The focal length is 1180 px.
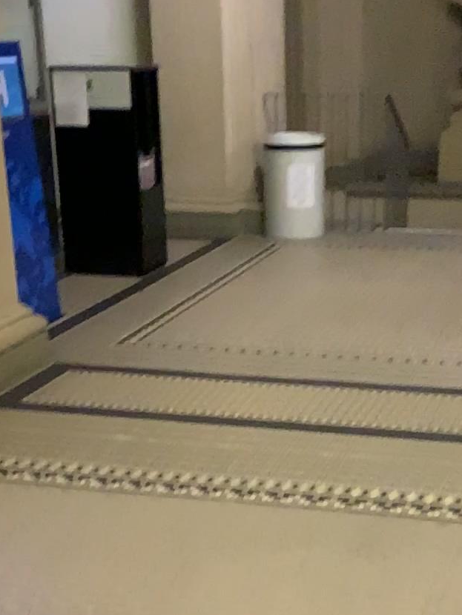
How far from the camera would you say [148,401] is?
189 inches

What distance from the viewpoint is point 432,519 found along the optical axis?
3.65 meters

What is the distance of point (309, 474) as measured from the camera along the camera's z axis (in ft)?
13.1

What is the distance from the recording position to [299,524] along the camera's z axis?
11.9 feet

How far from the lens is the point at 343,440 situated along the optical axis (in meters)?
4.33
